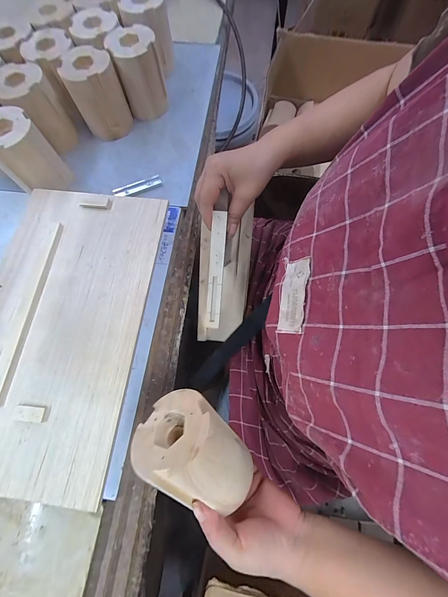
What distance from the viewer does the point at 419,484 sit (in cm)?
13.3

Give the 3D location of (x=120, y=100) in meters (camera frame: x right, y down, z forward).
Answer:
(-0.171, -0.329, 0.435)

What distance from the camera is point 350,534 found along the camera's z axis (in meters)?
0.231

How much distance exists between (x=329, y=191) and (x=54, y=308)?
34.4 centimetres

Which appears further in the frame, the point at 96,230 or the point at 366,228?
the point at 96,230

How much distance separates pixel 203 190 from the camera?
309 mm

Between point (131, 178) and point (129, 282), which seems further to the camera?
point (131, 178)

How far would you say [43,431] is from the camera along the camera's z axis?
29.6cm

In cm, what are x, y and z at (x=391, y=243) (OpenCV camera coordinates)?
(10.0, -3.3, 15.6)

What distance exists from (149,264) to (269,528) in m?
0.319

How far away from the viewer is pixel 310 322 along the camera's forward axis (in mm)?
205

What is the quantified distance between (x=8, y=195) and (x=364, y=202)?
21.22 inches

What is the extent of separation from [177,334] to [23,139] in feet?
1.104

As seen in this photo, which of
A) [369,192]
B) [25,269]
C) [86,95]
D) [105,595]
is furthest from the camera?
[86,95]

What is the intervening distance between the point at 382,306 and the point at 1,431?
1.309ft

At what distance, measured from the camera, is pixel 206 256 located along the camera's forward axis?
15.84 inches

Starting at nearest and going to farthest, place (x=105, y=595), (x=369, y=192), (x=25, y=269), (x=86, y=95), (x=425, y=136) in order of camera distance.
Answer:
(x=425, y=136) < (x=369, y=192) < (x=105, y=595) < (x=25, y=269) < (x=86, y=95)

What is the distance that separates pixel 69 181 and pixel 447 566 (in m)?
0.562

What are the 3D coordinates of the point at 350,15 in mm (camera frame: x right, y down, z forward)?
(518, -1158, 1075)

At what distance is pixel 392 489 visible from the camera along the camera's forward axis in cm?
14.0

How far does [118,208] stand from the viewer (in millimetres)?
387

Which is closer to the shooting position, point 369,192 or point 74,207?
point 369,192

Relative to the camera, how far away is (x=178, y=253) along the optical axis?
417 millimetres
